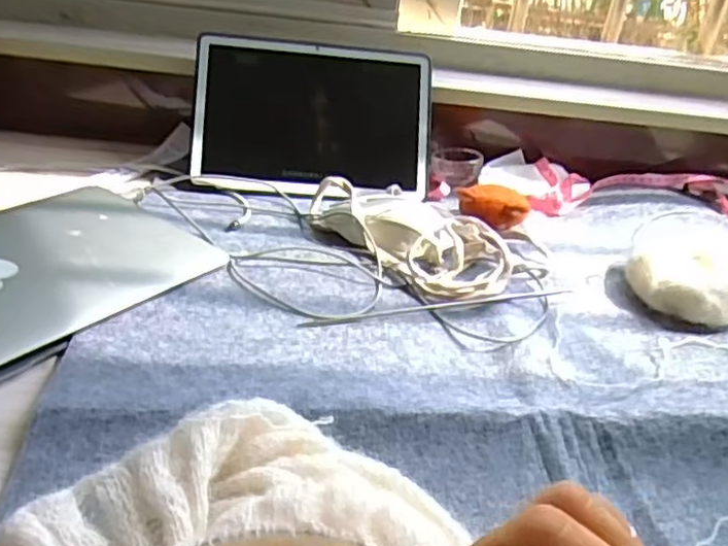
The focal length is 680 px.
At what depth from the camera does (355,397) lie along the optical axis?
1.364ft

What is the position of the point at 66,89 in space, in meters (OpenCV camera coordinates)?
(-0.370, -0.228, 0.838)

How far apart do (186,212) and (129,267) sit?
0.377ft

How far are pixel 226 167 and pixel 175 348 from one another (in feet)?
0.907

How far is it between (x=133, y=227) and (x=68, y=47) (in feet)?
0.976

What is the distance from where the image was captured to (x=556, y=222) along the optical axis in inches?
28.24

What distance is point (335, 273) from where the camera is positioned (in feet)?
1.856

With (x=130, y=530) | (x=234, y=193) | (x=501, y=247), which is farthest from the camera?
(x=234, y=193)

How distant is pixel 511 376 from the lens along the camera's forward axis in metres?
0.476

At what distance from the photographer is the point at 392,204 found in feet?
2.006

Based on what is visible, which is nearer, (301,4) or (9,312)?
(9,312)

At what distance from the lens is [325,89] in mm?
700

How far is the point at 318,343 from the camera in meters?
0.486

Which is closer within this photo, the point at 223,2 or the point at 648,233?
the point at 648,233

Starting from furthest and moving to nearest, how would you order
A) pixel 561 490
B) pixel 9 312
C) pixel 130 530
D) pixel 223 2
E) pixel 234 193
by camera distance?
pixel 223 2
pixel 234 193
pixel 9 312
pixel 130 530
pixel 561 490

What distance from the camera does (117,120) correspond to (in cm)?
85.7

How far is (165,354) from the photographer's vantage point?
0.450m

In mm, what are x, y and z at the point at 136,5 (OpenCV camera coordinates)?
(-260, -305, 773)

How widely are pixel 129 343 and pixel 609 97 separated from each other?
613mm

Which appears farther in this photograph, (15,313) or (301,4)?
(301,4)

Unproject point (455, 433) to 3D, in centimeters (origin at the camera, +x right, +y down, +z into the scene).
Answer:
(5.4, 9.5, 40.5)

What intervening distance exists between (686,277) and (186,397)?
1.325 ft

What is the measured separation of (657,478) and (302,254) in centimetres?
31.5
